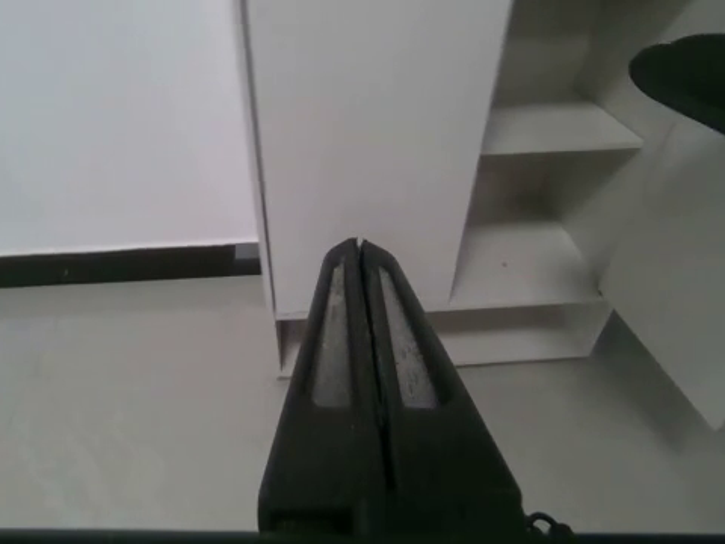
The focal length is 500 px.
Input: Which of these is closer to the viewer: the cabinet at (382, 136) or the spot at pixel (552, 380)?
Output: The cabinet at (382, 136).
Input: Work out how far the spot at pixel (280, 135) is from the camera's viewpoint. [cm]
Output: ~42.8 centimeters.
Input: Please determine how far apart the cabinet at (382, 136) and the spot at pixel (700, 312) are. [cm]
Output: ~37.9 centimeters.
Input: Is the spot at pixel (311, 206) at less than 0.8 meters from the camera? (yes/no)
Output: Yes.
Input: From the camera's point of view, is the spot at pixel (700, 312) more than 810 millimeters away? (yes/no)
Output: No.
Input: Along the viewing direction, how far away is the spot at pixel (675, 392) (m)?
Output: ~0.694 meters.
